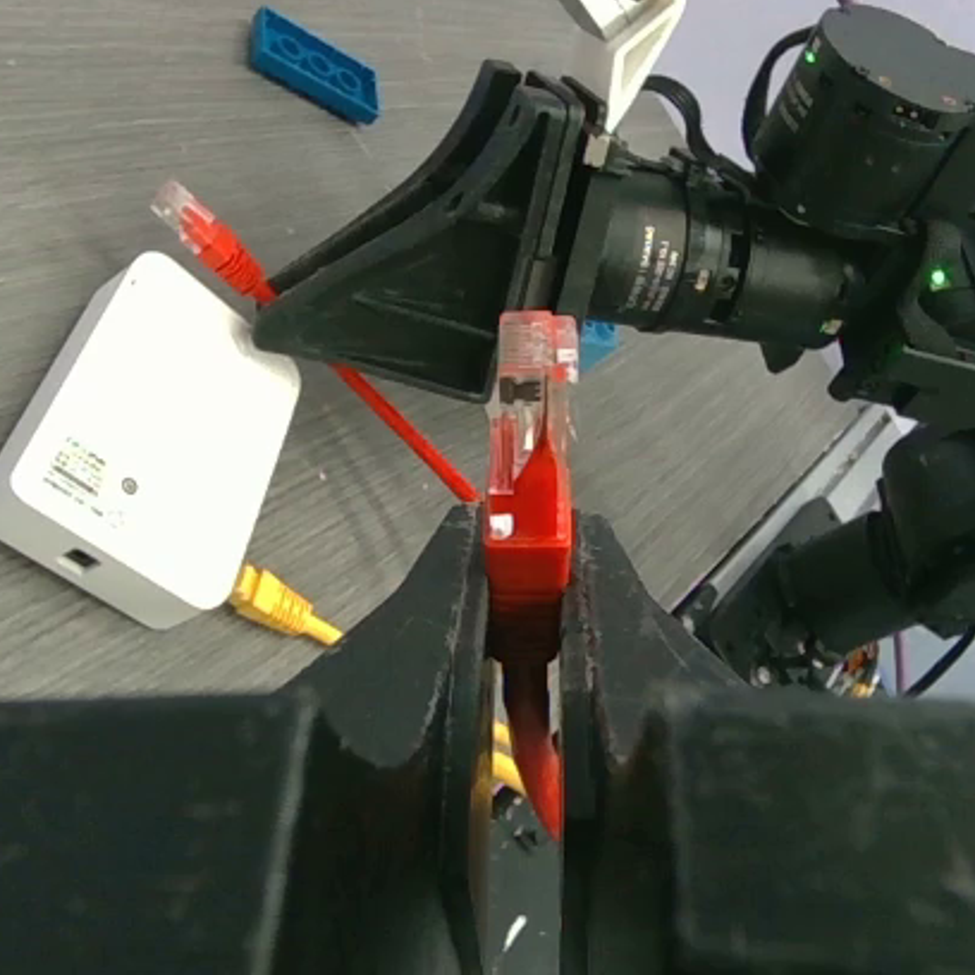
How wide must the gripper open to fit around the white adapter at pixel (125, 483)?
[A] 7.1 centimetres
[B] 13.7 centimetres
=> A
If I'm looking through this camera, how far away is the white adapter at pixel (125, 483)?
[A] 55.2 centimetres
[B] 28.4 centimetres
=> B
